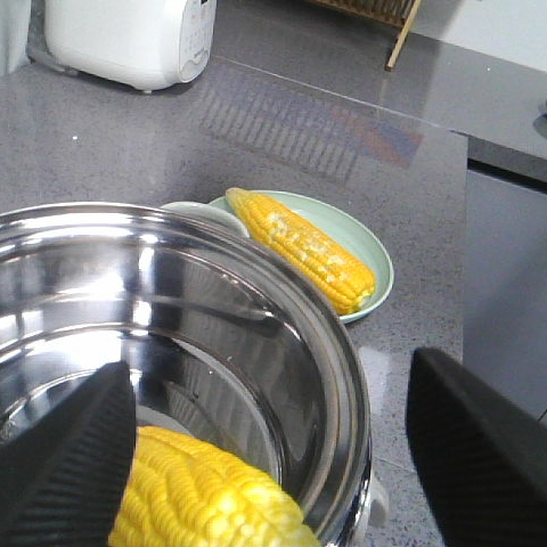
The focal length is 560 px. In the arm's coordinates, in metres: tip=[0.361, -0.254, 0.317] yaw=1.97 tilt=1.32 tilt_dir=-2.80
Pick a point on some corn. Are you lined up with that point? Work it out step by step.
Corn: pixel (333, 268)
Spot straight below the gripper: (219, 543)
Gap right in the picture ≈ 0.104 m
Gap up in the picture ≈ 0.307 m
Picture right, in the arm's axes = (cos(yaw), sin(yaw)) = (cos(1.97), sin(1.97)) = (-0.389, 0.921)
Picture up, in the arm's axes = (-sin(yaw), cos(yaw)) = (-0.921, -0.389)
Move = gap right × picture right + gap up × picture up = 0.104 × (-0.389, 0.921) + 0.307 × (-0.921, -0.389) = (-0.323, -0.024) m
Goal = tip + move = (0.361, -0.254) + (-0.323, -0.024) = (0.038, -0.278) m
Length of the move = √((-0.323)² + (-0.024)²) = 0.324 m
Lined up (within 0.02 m)? 0.324 ≥ 0.02, so no
